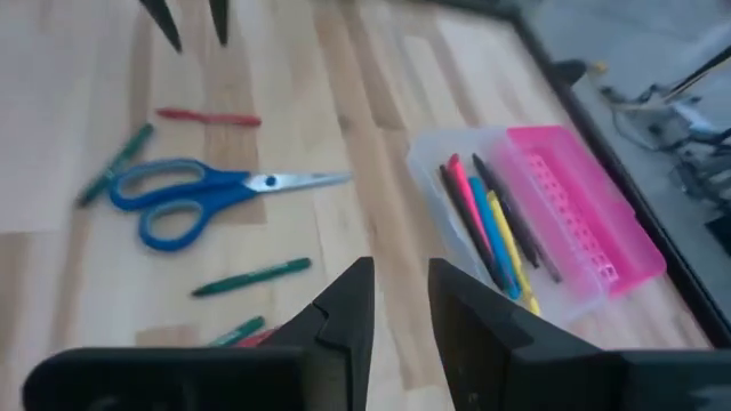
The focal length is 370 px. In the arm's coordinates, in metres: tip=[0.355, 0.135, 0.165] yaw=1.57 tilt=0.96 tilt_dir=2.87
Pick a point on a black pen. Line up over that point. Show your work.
Black pen: pixel (521, 233)
Spot straight below the gripper: (287, 365)
Error right in the picture: about 0.226 m
Error up in the picture: about 0.139 m
Picture right, in the arm's axes = (cos(yaw), sin(yaw)) = (cos(1.57), sin(1.57)) = (0.001, 1.000)
Picture up, in the arm's axes = (-sin(yaw), cos(yaw)) = (-1.000, 0.001)
Move = error right * picture right + error up * picture up = 0.226 * (0.001, 1.000) + 0.139 * (-1.000, 0.001) = (-0.139, 0.226) m
New position = tip + move = (0.355, 0.135) + (-0.139, 0.226) = (0.216, 0.361) m
Distance to move = sqrt((-0.139)^2 + 0.226^2) = 0.265 m
Lined up before moving (within 0.02 m)? 0.265 >= 0.02, so no
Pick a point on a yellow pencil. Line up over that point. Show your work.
Yellow pencil: pixel (529, 297)
Spot straight below the gripper: (287, 365)
Error right in the picture: about 0.217 m
Error up in the picture: about 0.069 m
Picture right, in the arm's axes = (cos(yaw), sin(yaw)) = (cos(1.57), sin(1.57)) = (0.001, 1.000)
Picture up, in the arm's axes = (-sin(yaw), cos(yaw)) = (-1.000, 0.001)
Move = error right * picture right + error up * picture up = 0.217 * (0.001, 1.000) + 0.069 * (-1.000, 0.001) = (-0.069, 0.217) m
New position = tip + move = (0.355, 0.135) + (-0.069, 0.217) = (0.286, 0.352) m
Distance to move = sqrt((-0.069)^2 + 0.217^2) = 0.228 m
Lined up before moving (within 0.02 m)? 0.228 >= 0.02, so no
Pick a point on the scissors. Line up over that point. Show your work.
Scissors: pixel (222, 188)
Spot straight below the gripper: (287, 365)
Error right in the picture: about -0.068 m
Error up in the picture: about 0.128 m
Picture right, in the arm's axes = (cos(yaw), sin(yaw)) = (cos(1.57), sin(1.57)) = (0.001, 1.000)
Picture up, in the arm's axes = (-sin(yaw), cos(yaw)) = (-1.000, 0.001)
Move = error right * picture right + error up * picture up = -0.068 * (0.001, 1.000) + 0.128 * (-1.000, 0.001) = (-0.128, -0.068) m
New position = tip + move = (0.355, 0.135) + (-0.128, -0.068) = (0.227, 0.067) m
Distance to move = sqrt((-0.128)^2 + (-0.068)^2) = 0.145 m
Lined up before moving (within 0.02 m)? 0.145 >= 0.02, so no
